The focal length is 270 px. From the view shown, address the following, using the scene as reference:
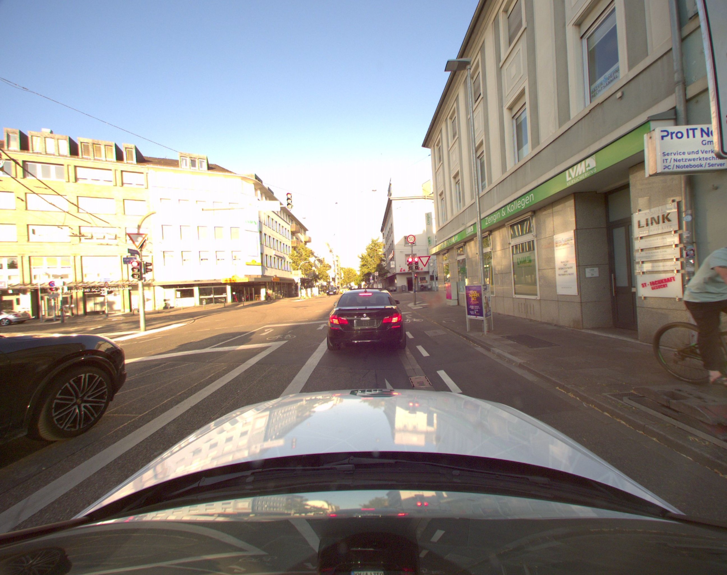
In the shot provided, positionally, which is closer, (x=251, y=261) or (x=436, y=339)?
(x=436, y=339)

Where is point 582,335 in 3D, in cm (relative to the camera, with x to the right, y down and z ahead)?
(467, 107, 594)

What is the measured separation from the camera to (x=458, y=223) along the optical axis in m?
14.7

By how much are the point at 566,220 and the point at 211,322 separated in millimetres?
16114

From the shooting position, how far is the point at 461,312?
11761mm

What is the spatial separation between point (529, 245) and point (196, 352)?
35.2 feet

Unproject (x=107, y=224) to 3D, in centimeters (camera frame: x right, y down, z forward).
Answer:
(-2852, -660, 2971)

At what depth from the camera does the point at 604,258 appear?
6502 mm

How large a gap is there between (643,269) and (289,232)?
53178 millimetres

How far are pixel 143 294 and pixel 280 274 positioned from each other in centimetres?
1830

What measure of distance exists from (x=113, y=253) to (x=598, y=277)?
134 ft

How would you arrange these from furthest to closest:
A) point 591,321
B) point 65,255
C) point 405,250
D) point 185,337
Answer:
point 405,250 > point 65,255 > point 185,337 > point 591,321

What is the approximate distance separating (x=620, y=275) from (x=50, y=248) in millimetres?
44082

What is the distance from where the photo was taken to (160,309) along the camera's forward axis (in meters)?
31.4

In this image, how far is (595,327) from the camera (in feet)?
21.2

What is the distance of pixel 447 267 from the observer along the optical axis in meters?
17.8

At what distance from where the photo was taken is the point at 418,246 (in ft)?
154

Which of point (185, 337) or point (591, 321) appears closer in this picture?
point (591, 321)

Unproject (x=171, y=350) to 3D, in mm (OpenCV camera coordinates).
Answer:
(-5292, 1715, 7306)

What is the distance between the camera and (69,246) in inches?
1117

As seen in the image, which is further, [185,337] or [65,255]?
[65,255]

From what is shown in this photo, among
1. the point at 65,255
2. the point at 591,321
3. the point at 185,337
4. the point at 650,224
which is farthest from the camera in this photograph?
the point at 65,255

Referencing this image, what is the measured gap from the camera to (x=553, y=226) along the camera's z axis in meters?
7.26
